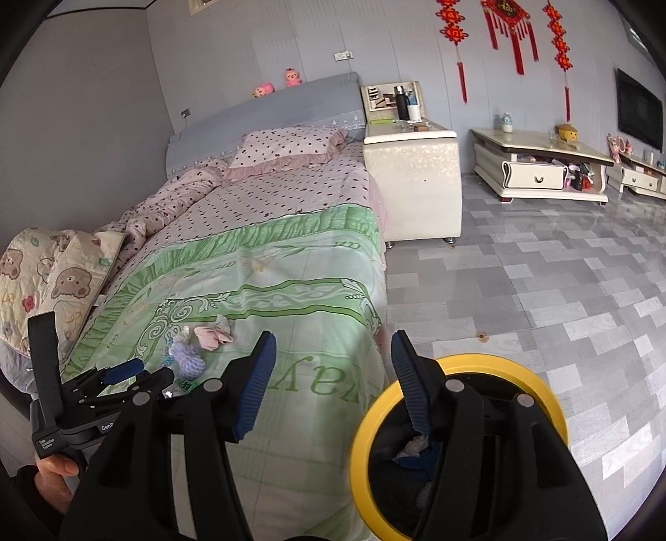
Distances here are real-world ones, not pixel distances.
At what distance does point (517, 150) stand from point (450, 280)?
3.743 ft

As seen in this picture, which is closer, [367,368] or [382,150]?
[367,368]

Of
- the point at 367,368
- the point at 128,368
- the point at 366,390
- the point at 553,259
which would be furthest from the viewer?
the point at 553,259

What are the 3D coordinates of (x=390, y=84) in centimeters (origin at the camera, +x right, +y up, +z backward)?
(44.4, 146.6, -159.0)

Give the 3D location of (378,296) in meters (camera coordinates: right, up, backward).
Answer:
(0.102, -0.060, -0.585)

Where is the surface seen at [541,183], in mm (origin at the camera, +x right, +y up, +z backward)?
(1534, 644, -1344)

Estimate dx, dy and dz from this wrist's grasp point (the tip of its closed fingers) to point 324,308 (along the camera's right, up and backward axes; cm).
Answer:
(-1.9, -3.2, -32.1)

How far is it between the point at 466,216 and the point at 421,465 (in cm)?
152.0

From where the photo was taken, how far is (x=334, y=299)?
0.469 m

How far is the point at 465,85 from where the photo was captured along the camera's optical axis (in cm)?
155.8

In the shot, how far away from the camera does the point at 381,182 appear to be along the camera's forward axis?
1.148 metres

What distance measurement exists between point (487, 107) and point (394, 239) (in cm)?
167.6

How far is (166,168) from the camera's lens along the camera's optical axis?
2.076 m

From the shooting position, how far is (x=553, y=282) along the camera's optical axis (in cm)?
89.2

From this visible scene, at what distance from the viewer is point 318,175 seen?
4.021 ft

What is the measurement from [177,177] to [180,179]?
24.2cm

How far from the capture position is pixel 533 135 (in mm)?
1500

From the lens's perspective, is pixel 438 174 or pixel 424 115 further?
pixel 424 115

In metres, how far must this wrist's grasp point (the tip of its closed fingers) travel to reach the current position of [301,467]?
0.242

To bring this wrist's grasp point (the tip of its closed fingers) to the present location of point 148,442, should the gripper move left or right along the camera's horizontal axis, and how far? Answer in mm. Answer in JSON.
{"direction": "left", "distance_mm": 58}

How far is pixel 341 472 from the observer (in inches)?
9.90

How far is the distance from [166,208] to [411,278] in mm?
1478

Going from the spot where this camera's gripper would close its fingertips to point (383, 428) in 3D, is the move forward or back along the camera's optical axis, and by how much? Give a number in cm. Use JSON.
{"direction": "forward", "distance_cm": 14.1}

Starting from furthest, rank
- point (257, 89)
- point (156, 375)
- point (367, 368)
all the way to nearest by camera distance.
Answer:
point (257, 89) > point (367, 368) > point (156, 375)

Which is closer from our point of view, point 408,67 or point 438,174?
point 438,174

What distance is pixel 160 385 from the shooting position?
177mm

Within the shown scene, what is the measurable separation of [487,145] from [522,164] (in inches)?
17.27
